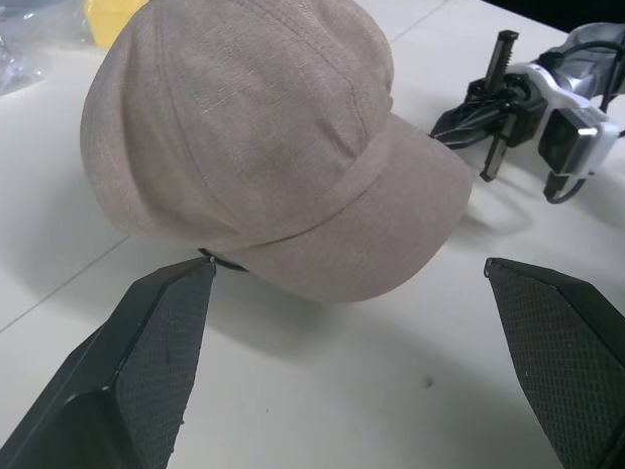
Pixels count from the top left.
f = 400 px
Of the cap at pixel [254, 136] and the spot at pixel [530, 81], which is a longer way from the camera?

the spot at pixel [530, 81]

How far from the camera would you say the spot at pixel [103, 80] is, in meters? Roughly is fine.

0.18 m

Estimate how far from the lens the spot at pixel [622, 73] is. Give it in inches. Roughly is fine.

13 in

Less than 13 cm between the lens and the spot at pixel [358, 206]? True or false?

false

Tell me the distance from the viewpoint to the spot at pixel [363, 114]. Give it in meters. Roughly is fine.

0.18 m

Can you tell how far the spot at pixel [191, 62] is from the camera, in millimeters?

166 mm

